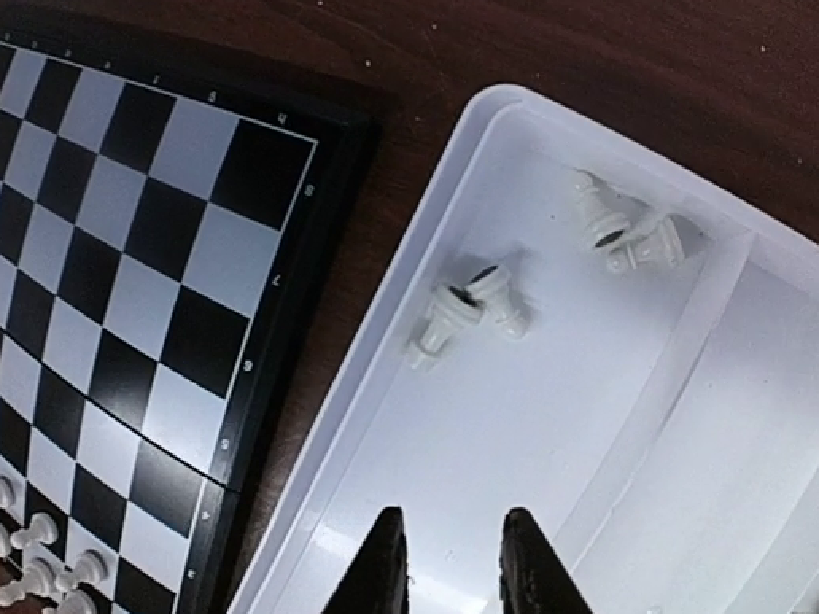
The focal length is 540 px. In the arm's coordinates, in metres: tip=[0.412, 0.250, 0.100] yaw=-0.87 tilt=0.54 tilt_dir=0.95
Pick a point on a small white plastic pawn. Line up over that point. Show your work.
Small white plastic pawn: at (457, 312)
Where the gripper would land: (490, 434)
Offset right in the image ≈ -0.008 m
Offset up in the image ≈ 0.042 m
Image right, in the arm's axes = (cos(yaw), sin(yaw)) = (cos(-0.87), sin(-0.87)) = (0.645, -0.764)
Image up, in the arm's axes = (-sin(yaw), cos(yaw)) = (0.764, 0.645)
Move = offset right × image right + offset up × image up = -0.008 × (0.645, -0.764) + 0.042 × (0.764, 0.645) = (0.027, 0.033) m
New position = tip + move = (0.412, 0.250) + (0.027, 0.033) = (0.439, 0.283) m
Distance to move = √(0.027² + 0.033²) = 0.043 m
Lined up before the move (within 0.02 m)? 0.043 ≥ 0.02, so no
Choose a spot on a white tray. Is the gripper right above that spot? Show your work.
White tray: at (718, 428)
Where the gripper would land: (490, 434)
Offset right in the image ≈ 0.079 m
Offset up in the image ≈ -0.003 m
Image right, in the arm's axes = (cos(yaw), sin(yaw)) = (cos(-0.87), sin(-0.87)) = (0.645, -0.764)
Image up, in the arm's axes = (-sin(yaw), cos(yaw)) = (0.764, 0.645)
Move = offset right × image right + offset up × image up = 0.079 × (0.645, -0.764) + (-0.003) × (0.764, 0.645) = (0.049, -0.062) m
New position = tip + move = (0.412, 0.250) + (0.049, -0.062) = (0.461, 0.188) m
Distance to move = √(0.049² + (-0.062)²) = 0.079 m
Lined up (within 0.02 m)? 0.079 ≥ 0.02, so no
